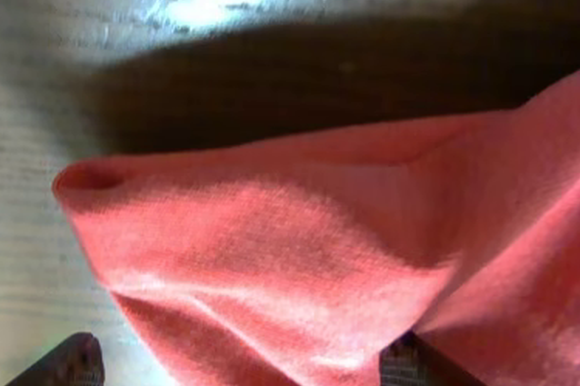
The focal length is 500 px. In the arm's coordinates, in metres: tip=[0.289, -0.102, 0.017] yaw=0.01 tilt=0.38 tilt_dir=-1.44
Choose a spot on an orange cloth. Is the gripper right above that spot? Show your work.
Orange cloth: at (515, 232)
Spot straight below the gripper: (237, 332)
Offset right in the picture ≈ 0.043 m
Offset up in the picture ≈ 0.030 m
Picture right, in the arm's axes = (cos(yaw), sin(yaw)) = (cos(0.01), sin(0.01)) = (1.000, 0.010)
Picture up, in the arm's axes = (-sin(yaw), cos(yaw)) = (-0.010, 1.000)
Move = offset right × picture right + offset up × picture up = 0.043 × (1.000, 0.010) + 0.030 × (-0.010, 1.000) = (0.043, 0.030) m
Goal = tip + move = (0.289, -0.102) + (0.043, 0.030) = (0.332, -0.072) m
Distance to move = √(0.043² + 0.030²) = 0.052 m
Lined up (within 0.02 m)? 0.052 ≥ 0.02, so no
